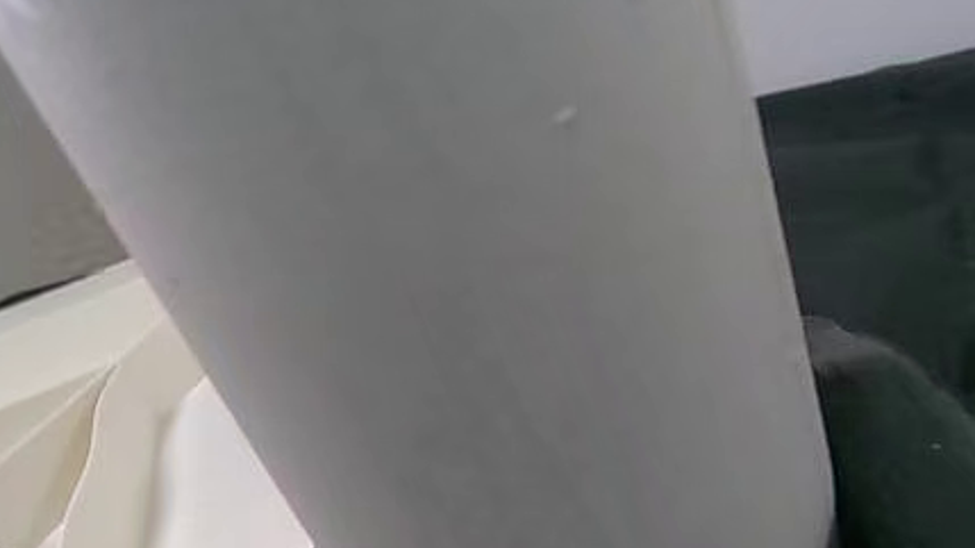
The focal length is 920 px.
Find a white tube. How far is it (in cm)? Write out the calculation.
Position in the image: (401, 105)
Opposite edges: (234, 411), (742, 87)
Size in pixels = sqrt((742 - 234)^2 + (411 - 87)^2) = 603 px
Actual size: about 3.8 cm
Depth = focal length * actual size / size in pixels = 920 * 3.8 / 603 = 5.8 cm
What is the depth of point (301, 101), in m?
0.054
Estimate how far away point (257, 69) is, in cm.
5.4
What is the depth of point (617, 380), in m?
0.053
